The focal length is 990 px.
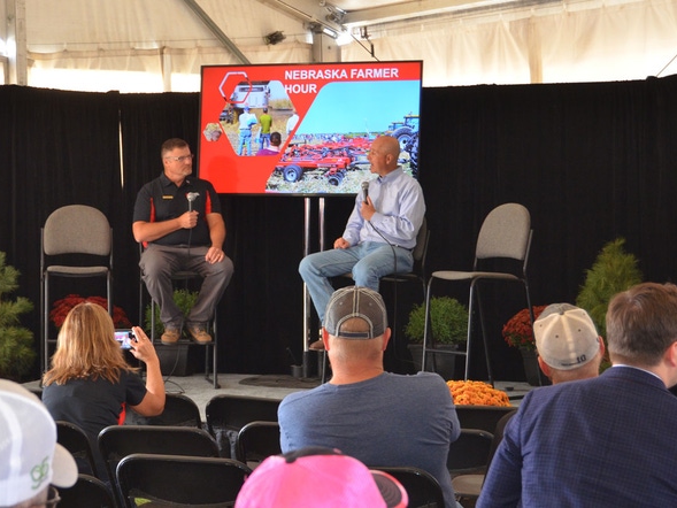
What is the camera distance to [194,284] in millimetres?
7587

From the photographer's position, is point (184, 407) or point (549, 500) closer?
point (549, 500)

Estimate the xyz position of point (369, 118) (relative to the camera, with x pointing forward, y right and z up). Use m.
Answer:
(6.76, 0.21, 0.92)

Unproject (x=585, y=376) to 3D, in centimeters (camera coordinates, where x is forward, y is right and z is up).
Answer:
(257, 63, -31)

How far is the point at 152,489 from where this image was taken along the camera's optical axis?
2796 mm

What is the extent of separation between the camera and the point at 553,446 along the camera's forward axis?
2000 millimetres

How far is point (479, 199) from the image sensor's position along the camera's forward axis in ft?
24.2

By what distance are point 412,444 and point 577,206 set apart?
16.4 ft

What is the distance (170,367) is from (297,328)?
1.25m

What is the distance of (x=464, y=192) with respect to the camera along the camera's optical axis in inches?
292

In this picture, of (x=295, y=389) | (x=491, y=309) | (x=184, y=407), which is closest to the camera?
(x=184, y=407)

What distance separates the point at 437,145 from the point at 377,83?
0.91 meters

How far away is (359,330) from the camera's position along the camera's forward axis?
2.61 meters

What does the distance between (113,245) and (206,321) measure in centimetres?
151

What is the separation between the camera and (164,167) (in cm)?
673

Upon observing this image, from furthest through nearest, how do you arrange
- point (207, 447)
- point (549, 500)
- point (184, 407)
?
point (184, 407), point (207, 447), point (549, 500)

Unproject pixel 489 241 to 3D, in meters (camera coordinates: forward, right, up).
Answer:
(6.26, 0.94, 0.08)

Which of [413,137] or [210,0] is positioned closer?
[413,137]

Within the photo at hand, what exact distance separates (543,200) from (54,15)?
389cm

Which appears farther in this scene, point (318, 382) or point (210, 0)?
point (210, 0)

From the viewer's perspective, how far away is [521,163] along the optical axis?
7321 mm

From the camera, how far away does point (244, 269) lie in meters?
7.76

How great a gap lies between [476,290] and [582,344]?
12.3 feet
